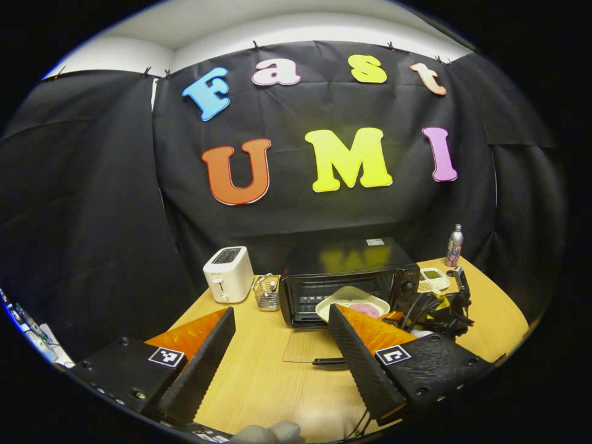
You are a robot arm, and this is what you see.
<question>Estimate how far the surface at (283, 88) lies from the surface at (264, 115) in the physical scene. (Unit: mm) A rough figure will do. Format: JSON</question>
<answer>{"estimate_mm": 176}</answer>
<question>Estimate how far the surface at (142, 312) lies from the surface at (235, 222) in the physical scene. (Unit: mm) A rough figure will do. Format: JSON</question>
<answer>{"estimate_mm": 598}</answer>
<question>Estimate how far the surface at (372, 267) lies from the surface at (313, 280) in the physical scene. (Unit: mm) A rough figure will do. Format: JSON</question>
<answer>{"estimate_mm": 131}</answer>
<question>How do the surface at (372, 267) and the surface at (142, 312) compare, which is closer to the camera? Format: JSON</question>
<answer>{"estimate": "surface at (372, 267)"}</answer>
<question>Can you tell how far the surface at (313, 280) is from the camera, in mm? A rough figure will do. Format: JSON</question>
<answer>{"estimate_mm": 393}</answer>
<question>Where along the depth axis is the surface at (283, 88), counting from the camera, in mm? A rough figure will do. Format: JSON</question>
<answer>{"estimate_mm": 660}</answer>
<question>How far does the camera sit from the surface at (235, 222), in mm? A rough figure will do. Format: JSON</question>
<answer>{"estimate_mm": 771}</answer>
<question>How far from the camera would you say the surface at (150, 109) is, in mm? A rough figure will do. Format: JSON</question>
<answer>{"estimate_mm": 570}</answer>
